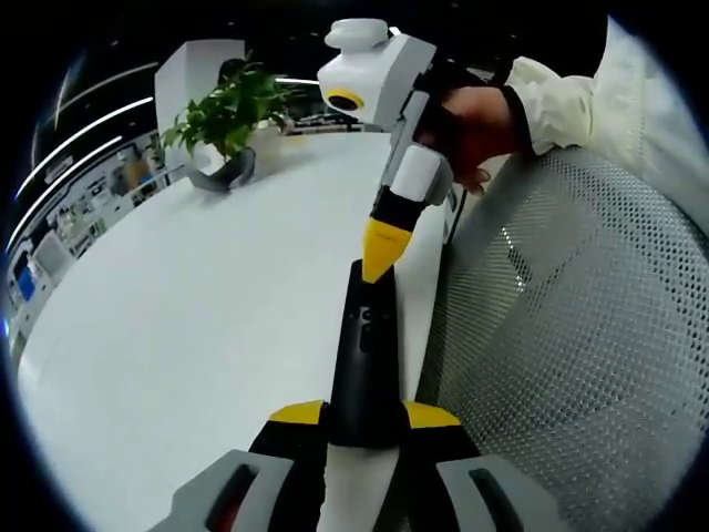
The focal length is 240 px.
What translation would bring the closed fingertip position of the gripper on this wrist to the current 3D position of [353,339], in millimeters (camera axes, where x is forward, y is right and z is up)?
(14, -5, 16)

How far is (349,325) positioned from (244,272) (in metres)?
0.143

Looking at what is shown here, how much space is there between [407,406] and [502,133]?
0.187 m

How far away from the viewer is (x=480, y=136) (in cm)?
12.9

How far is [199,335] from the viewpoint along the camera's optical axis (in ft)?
0.533

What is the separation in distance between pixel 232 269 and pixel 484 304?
0.246 metres

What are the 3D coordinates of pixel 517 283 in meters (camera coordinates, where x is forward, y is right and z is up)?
(0.134, 0.103, 0.000)

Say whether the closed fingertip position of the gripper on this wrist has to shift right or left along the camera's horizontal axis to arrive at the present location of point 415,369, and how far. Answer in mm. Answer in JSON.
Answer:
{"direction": "right", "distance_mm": 35}

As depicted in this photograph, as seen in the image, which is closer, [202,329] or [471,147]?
[471,147]

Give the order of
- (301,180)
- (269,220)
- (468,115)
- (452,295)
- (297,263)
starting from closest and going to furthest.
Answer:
(468,115)
(452,295)
(297,263)
(269,220)
(301,180)

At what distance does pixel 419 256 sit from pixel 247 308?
0.172 meters

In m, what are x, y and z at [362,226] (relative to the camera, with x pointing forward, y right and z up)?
(0.285, -0.004, 0.069)

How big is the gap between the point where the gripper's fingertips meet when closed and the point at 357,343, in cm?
1.8

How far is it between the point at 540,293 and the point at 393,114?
6.13 inches

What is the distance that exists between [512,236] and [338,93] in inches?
6.50

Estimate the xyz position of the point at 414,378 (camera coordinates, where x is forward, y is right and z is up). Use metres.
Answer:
(0.137, 0.031, -0.060)

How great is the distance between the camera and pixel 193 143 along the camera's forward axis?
0.417 metres

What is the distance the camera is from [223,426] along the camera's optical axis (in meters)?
0.109

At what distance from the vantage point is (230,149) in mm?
448

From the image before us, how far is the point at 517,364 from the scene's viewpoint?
0.356 feet

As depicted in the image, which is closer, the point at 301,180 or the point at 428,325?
the point at 428,325

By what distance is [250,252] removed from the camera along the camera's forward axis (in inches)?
9.88

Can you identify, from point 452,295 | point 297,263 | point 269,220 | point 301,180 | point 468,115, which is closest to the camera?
point 468,115

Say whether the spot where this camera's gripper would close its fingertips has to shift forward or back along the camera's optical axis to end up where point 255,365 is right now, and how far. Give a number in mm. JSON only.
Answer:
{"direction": "forward", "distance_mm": 22}

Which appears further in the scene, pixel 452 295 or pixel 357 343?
pixel 452 295

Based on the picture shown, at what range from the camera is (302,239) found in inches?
10.44

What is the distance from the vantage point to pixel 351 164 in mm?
536
